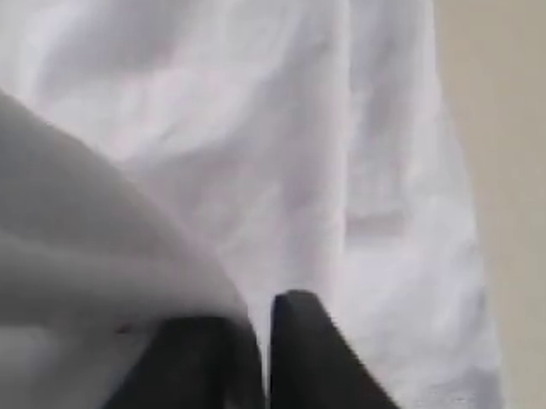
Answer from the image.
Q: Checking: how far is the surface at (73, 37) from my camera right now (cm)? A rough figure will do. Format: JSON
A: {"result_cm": 22}
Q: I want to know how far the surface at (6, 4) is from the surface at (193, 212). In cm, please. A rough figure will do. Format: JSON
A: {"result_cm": 7}
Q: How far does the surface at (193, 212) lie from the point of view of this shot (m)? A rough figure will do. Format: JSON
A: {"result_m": 0.23}
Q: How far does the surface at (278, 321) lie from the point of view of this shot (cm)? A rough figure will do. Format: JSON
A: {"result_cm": 11}
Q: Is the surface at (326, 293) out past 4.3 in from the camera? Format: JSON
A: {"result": true}
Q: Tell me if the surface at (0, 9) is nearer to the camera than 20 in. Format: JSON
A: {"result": true}
